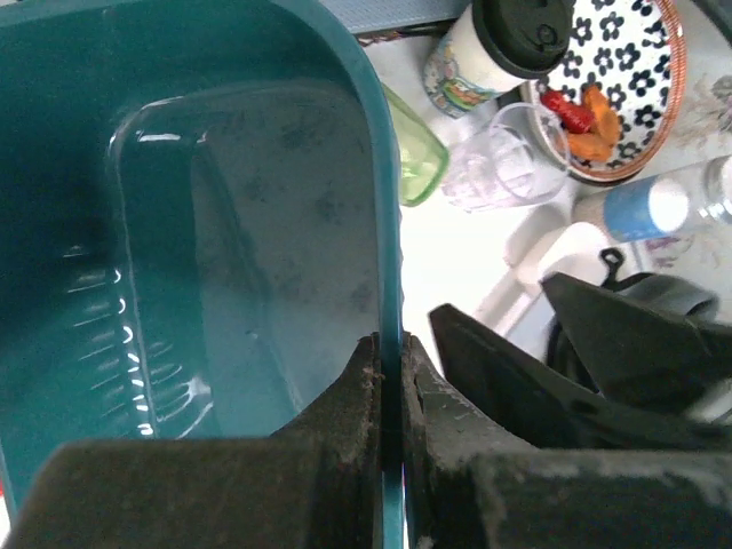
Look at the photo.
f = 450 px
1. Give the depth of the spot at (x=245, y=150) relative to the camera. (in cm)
20.1 centimeters
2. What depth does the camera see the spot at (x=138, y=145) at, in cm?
21.6 centimeters
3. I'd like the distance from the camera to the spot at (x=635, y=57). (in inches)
18.1 inches
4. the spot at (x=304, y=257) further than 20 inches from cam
no
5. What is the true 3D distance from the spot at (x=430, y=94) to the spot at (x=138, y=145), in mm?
285 millimeters
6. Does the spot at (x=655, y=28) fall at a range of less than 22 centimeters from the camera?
no
